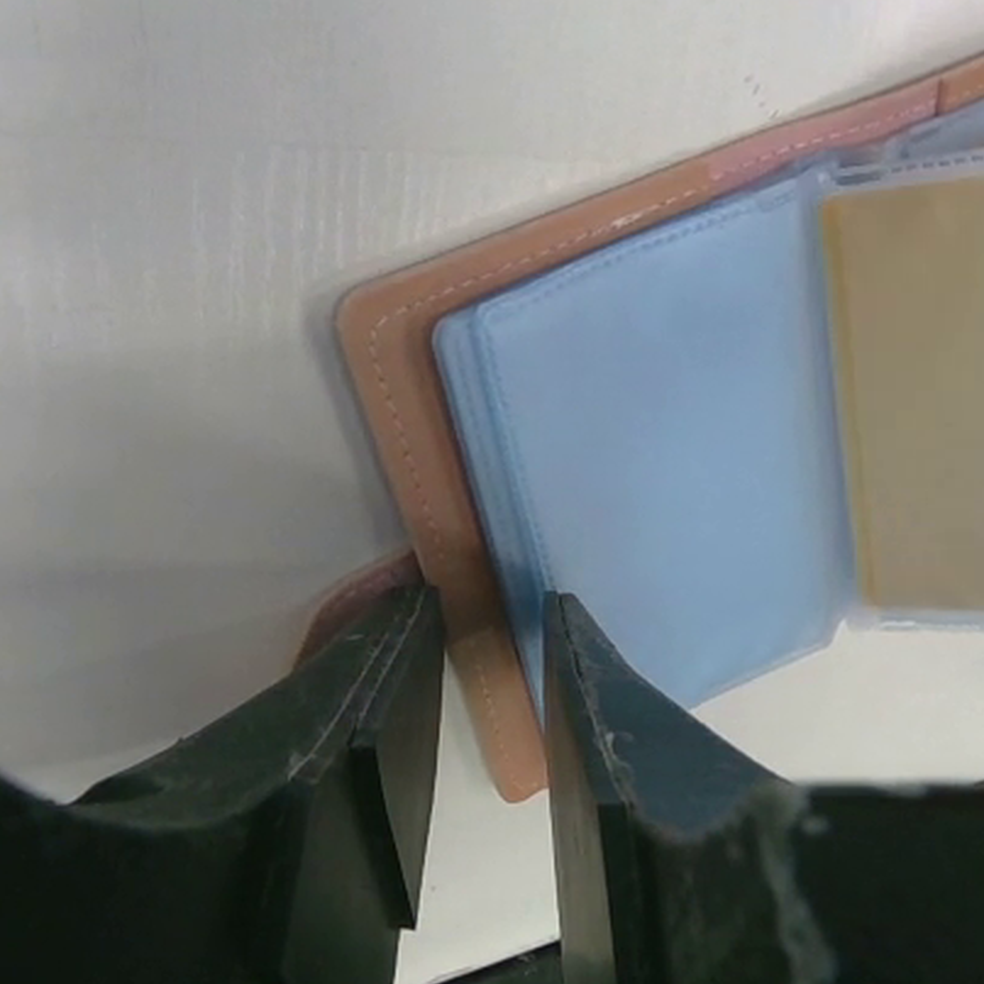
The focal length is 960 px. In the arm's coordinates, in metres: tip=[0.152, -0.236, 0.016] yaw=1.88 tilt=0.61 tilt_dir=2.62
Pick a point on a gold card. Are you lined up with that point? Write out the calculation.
Gold card: at (946, 391)
Spot straight below the gripper: (475, 588)
Error right in the image ≈ 0.078 m
Error up in the image ≈ 0.025 m
Image right, in the arm's axes = (cos(yaw), sin(yaw)) = (cos(1.88), sin(1.88)) = (-0.304, 0.953)
Image up, in the arm's axes = (-sin(yaw), cos(yaw)) = (-0.953, -0.304)
Move = error right * image right + error up * image up = 0.078 * (-0.304, 0.953) + 0.025 * (-0.953, -0.304) = (-0.048, 0.067) m
New position = tip + move = (0.152, -0.236) + (-0.048, 0.067) = (0.104, -0.169) m
Distance to move = sqrt((-0.048)^2 + 0.067^2) = 0.082 m
Lined up (within 0.02 m)? 0.082 >= 0.02, so no
